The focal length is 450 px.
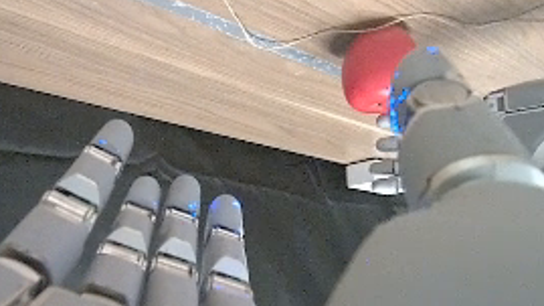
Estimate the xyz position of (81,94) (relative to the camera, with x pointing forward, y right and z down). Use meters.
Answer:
(0.587, -0.258, -0.073)

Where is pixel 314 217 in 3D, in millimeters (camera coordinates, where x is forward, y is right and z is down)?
(868, 76, 116)

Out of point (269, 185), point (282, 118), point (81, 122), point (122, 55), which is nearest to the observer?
point (122, 55)

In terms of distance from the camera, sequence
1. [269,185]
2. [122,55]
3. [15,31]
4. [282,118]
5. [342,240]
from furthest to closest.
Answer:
1. [342,240]
2. [269,185]
3. [282,118]
4. [122,55]
5. [15,31]

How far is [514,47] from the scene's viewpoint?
54.9 cm

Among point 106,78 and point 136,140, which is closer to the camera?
point 106,78

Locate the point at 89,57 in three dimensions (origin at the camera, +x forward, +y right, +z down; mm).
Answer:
(503, -209, -100)

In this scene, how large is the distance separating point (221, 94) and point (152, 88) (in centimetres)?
9.2

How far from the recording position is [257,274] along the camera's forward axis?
2.424ft

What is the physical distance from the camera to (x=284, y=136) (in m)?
0.799

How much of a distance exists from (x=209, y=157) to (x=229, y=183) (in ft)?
0.175

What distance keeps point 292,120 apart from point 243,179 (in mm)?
126

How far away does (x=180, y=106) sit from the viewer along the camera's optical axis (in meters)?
0.648

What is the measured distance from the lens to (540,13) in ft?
1.594

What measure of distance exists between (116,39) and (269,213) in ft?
1.363

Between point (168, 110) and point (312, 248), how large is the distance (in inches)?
14.32

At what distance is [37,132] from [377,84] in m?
0.417

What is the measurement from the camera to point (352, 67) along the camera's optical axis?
46.4cm

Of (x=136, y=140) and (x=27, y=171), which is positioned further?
(x=136, y=140)

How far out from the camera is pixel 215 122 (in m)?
0.717

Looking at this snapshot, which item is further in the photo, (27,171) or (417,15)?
(27,171)

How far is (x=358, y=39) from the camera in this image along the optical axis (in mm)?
470

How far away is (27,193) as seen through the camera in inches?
20.91
